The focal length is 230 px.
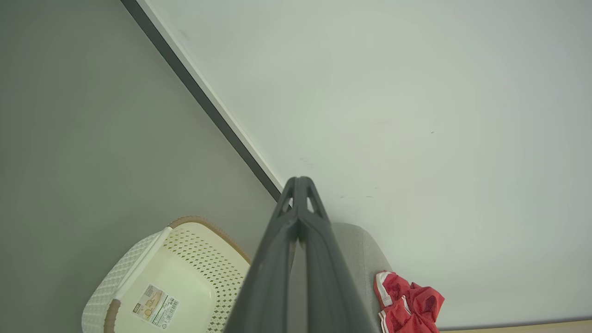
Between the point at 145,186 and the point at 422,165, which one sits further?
the point at 422,165

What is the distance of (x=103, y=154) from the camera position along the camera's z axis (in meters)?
0.433

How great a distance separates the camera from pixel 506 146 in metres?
0.623

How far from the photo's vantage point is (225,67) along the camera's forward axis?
0.606 m

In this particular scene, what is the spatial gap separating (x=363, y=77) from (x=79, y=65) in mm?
636

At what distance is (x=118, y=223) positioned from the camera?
1.395ft

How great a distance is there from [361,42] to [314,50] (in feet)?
0.373

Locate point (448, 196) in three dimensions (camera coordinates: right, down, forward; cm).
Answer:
(51.8, 6.9, 76.4)

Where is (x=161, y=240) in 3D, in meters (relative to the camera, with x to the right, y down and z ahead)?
(-0.220, 0.103, 0.353)

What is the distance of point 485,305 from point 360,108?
1.339 metres

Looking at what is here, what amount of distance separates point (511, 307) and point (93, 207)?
6.010ft

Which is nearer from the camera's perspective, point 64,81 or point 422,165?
point 64,81

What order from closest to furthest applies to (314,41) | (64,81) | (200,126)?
(64,81) < (314,41) < (200,126)

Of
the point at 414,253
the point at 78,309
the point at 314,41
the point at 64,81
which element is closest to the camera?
the point at 78,309

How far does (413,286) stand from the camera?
0.607 meters

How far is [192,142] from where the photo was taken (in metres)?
0.637

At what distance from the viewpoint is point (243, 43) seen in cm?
56.5

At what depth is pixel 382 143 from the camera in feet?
2.230

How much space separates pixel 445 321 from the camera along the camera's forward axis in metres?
1.333

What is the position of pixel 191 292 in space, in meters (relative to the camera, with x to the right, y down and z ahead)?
(-0.249, 0.270, 0.511)

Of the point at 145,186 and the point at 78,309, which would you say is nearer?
the point at 78,309

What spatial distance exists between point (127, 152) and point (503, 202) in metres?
1.115

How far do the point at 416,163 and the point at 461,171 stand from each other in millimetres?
146
